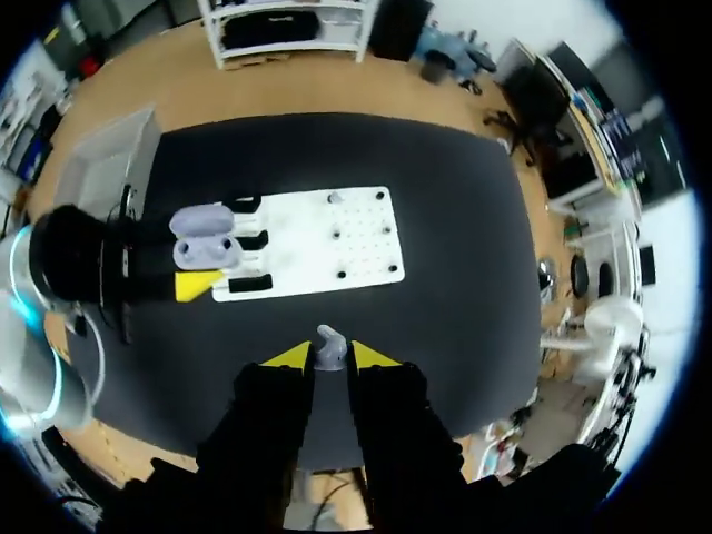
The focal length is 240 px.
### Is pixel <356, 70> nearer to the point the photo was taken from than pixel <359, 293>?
No.

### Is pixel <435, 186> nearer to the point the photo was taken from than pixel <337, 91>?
Yes.

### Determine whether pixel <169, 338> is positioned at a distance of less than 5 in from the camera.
No.

